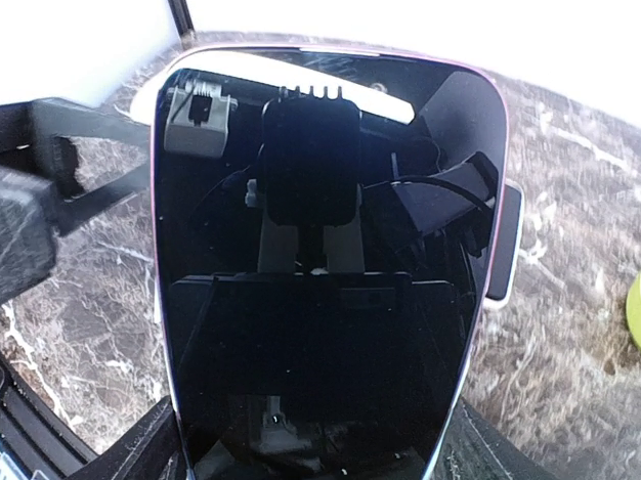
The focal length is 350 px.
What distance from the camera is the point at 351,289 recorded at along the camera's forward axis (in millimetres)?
66

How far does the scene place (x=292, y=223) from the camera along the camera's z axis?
0.208 ft

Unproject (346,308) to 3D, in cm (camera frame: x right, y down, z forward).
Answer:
(0.5, 1.3, 6.7)

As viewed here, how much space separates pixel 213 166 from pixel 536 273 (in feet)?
1.087

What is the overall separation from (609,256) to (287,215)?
1.321 ft

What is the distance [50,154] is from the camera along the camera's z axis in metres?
0.118

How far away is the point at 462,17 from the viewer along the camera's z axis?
0.487 m

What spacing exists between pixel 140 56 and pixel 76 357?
0.655 metres

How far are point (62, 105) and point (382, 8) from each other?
23.50 inches

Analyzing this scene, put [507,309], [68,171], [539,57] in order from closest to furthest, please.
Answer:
1. [68,171]
2. [507,309]
3. [539,57]

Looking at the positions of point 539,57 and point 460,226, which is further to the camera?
point 539,57

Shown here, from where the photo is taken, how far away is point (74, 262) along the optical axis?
334mm

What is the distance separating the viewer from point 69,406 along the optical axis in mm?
244

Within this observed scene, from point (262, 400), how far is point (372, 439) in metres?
0.029

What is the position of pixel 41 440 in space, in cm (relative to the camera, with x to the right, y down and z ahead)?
(-26.4, 19.2, 22.1)

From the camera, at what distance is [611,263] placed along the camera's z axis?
29.3 centimetres

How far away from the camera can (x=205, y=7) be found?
25.70 inches

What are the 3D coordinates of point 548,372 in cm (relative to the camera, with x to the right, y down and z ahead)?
(19.6, 11.3, 24.4)

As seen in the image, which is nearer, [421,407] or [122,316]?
[421,407]

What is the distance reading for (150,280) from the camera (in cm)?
31.7

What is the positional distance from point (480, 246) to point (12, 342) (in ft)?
1.475

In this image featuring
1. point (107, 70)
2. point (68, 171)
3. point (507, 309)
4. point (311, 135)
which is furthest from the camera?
point (107, 70)

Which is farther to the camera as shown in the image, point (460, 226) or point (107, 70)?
point (107, 70)
